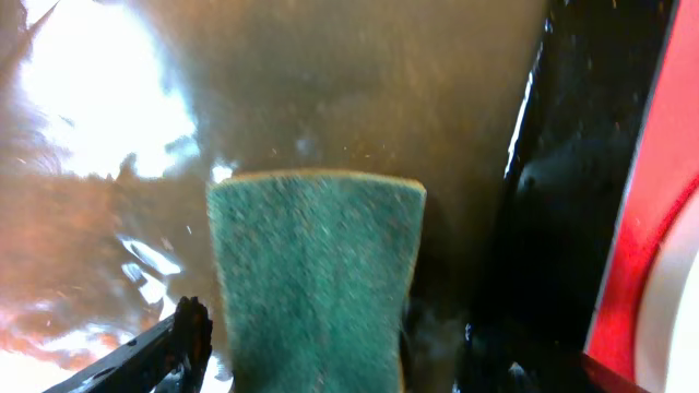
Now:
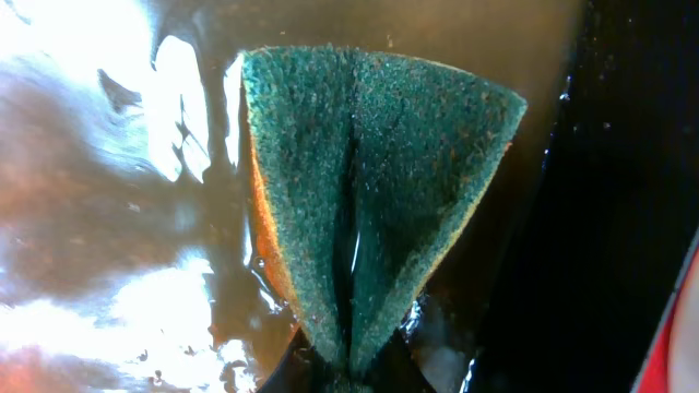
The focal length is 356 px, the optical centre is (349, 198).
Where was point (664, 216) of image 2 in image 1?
[583, 251]
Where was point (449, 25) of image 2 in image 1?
[419, 103]
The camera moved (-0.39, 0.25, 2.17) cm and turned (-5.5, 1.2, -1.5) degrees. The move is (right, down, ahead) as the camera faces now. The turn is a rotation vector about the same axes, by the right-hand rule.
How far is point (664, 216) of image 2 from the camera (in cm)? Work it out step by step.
Same point in image 1: (583, 251)
Lens distortion: small
With the camera's turn undone = (583, 251) rotated by (5.5, -1.2, 1.5) degrees = (569, 222)
Disparity in x = 569 - 664 = -95 px
Pixels from centre = 569 - 349 = 220 px
Depth = (focal length * move right - pixels from centre * move ahead) / disparity = (356 * (-0.39) - 220 * 2.17) / (-95) = (-138.84 - 477.4) / (-95) = -616.24 / (-95) = 6.5 cm
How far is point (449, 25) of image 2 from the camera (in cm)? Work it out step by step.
Same point in image 1: (419, 103)
Lens distortion: small
With the camera's turn undone = (419, 103) rotated by (5.5, -1.2, 1.5) degrees = (416, 68)
Disparity in y = 68 - 25 = 43 px
Pixels from centre = 68 - 198 = -130 px
Depth = (focal length * move down - pixels from centre * move ahead) / disparity = (356 * 0.25 - (-130) * 2.17) / 43 = (89 - (-282.1)) / 43 = 371.1 / 43 = 8.6 cm
